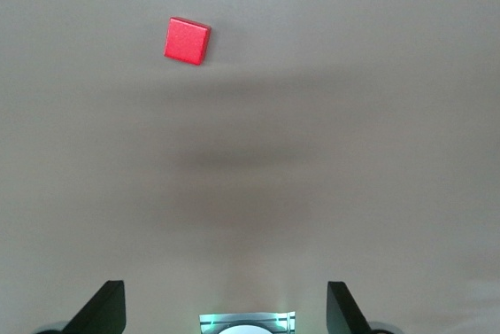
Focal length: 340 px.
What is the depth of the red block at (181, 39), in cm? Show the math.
Actual size ≈ 5.1 cm
Endpoints: (166, 36), (206, 45)
Size in pixels = √((206 − 166)² + (45 − 36)²) = 41 px
Distance from the camera = focal length × actual size / size in pixels = 340 × 5.1 / 41 = 42.3 cm
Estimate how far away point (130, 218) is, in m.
0.596
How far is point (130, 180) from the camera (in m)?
0.566
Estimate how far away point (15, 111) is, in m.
0.516
